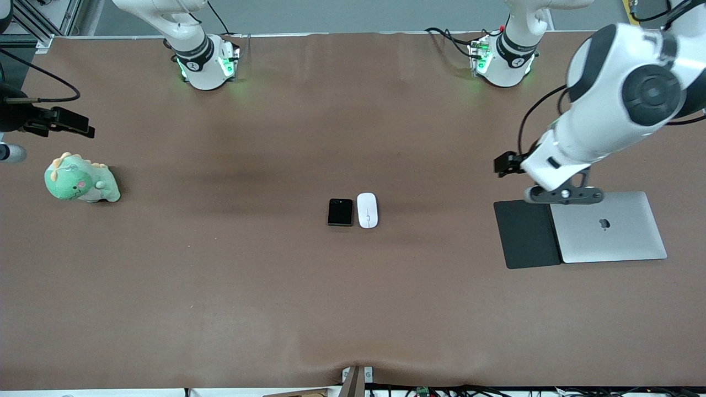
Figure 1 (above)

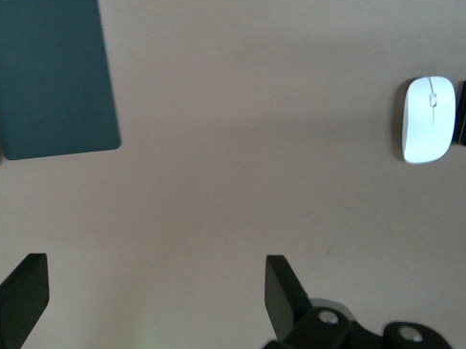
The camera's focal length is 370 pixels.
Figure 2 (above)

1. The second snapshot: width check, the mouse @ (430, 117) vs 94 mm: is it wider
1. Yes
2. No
2. No
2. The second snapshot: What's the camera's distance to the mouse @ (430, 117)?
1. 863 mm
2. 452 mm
2. 452 mm
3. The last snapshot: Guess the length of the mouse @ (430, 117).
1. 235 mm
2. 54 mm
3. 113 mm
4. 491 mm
3. 113 mm
